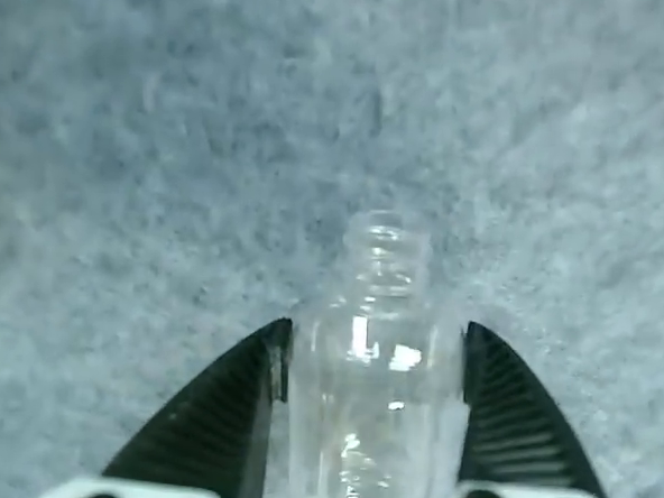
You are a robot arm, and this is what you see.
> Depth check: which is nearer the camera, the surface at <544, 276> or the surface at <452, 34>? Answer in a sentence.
It's the surface at <452, 34>.
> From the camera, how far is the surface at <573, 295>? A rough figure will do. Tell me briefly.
Maybe 13 cm.
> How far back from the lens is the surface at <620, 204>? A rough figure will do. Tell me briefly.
Close to 12 cm.
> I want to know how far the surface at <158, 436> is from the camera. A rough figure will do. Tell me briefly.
9 cm, roughly.
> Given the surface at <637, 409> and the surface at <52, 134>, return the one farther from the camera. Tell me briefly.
the surface at <637, 409>
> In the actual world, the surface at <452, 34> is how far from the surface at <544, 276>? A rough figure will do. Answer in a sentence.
The distance is about 6 cm.
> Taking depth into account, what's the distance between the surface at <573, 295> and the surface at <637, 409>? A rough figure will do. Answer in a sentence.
I'd say 5 cm.
